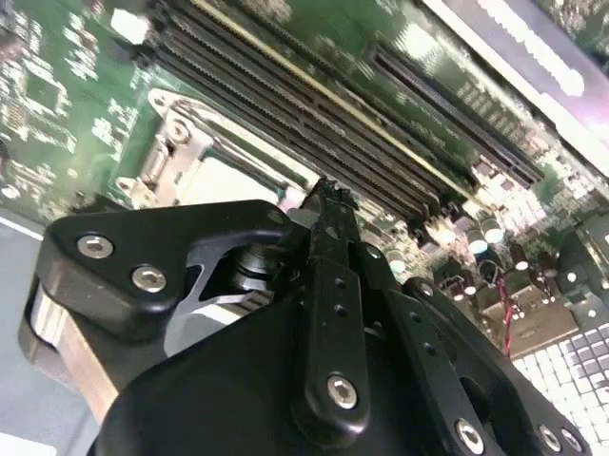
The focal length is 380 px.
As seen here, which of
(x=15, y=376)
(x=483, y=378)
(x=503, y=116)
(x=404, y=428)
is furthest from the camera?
(x=15, y=376)

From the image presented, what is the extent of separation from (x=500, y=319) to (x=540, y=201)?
7.1 centimetres

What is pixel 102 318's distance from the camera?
0.067 meters

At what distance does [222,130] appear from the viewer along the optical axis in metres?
0.163

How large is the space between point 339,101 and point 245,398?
119 millimetres

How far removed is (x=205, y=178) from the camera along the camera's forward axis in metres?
0.174

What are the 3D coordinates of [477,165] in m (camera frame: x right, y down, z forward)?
(0.075, -0.026, 0.162)

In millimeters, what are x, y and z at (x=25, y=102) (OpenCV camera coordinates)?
(-124, -56, 167)

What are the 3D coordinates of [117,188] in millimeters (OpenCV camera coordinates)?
(-96, -20, 195)

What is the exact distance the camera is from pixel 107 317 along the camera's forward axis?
0.067 m

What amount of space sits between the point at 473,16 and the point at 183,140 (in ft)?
0.418

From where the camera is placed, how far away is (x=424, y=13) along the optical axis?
68mm

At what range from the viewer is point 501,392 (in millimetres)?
86

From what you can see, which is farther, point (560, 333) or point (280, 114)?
point (560, 333)

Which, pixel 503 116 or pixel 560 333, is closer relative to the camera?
pixel 503 116

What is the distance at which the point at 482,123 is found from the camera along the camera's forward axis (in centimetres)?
14.6

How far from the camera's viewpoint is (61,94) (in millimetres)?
163

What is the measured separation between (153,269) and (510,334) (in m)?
0.197

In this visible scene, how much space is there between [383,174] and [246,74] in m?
0.071

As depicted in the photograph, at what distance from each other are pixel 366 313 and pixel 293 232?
0.033m

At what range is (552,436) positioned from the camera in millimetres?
76

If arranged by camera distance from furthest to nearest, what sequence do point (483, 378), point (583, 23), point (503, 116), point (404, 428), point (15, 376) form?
point (15, 376) > point (503, 116) > point (583, 23) > point (483, 378) > point (404, 428)

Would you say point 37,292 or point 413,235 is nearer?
point 37,292
